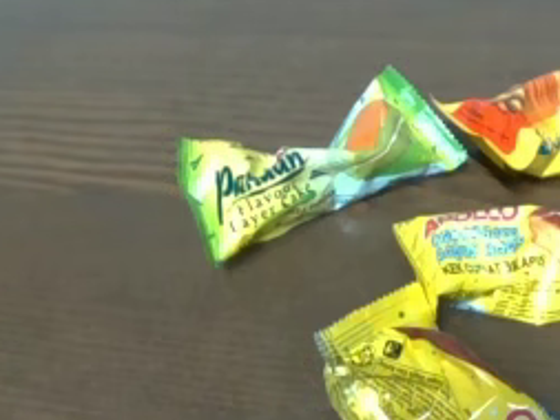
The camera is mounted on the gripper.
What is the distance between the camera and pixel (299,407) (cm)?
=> 25.1
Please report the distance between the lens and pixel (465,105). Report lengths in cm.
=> 32.4
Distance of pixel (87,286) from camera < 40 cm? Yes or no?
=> Yes.
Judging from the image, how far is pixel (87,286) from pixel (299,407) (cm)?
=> 10.8
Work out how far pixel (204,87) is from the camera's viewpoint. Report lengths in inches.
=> 15.8
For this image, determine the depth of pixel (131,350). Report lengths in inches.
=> 10.9
